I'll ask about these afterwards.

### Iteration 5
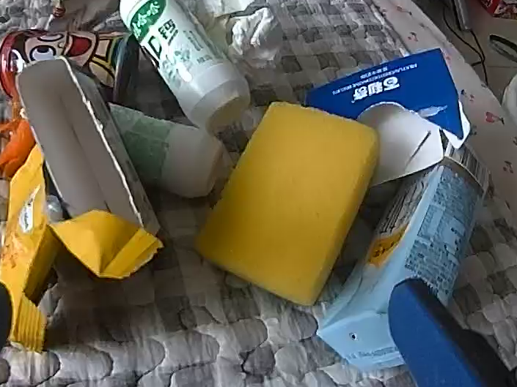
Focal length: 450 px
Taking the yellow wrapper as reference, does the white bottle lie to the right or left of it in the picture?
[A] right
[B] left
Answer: [A] right

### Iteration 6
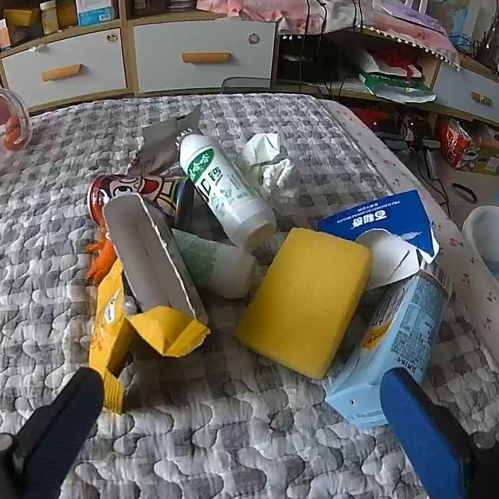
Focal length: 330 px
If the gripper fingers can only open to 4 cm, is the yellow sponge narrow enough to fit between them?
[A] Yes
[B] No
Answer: [B] No
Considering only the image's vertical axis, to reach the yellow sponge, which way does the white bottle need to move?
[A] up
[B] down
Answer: [B] down
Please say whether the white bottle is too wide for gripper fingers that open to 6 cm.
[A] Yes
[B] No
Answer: [B] No
